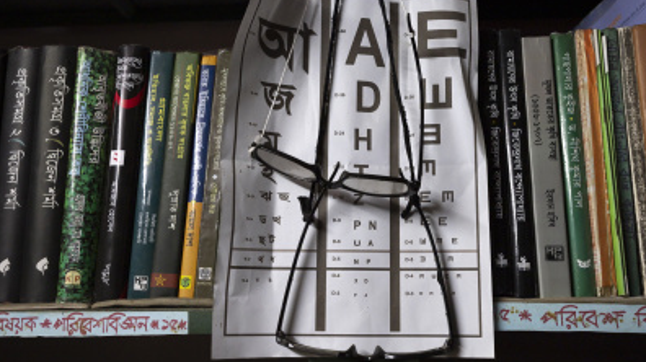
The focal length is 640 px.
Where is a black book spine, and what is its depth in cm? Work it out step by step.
Pixel: (517, 167)
Edges: (508, 30), (527, 297)
Span in the image = √((527 − 508)² + (297 − 30)²) = 268 px
Physical span ≈ 21.8 cm
Depth = focal length × physical span / span in the image = 640 × 21.8 / 268 = 52.1 cm
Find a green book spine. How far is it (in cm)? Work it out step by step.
Pixel: (622, 168)
Edges: (609, 28), (635, 295)
Span in the image = √((635 − 609)² + (295 − 28)²) = 268 px
Physical span ≈ 21.3 cm
Depth = focal length × physical span / span in the image = 640 × 21.3 / 268 = 50.9 cm
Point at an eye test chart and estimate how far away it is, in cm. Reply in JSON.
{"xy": [362, 136], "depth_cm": 50.5}
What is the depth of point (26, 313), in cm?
48.9
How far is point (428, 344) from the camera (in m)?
0.475
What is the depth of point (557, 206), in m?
0.514
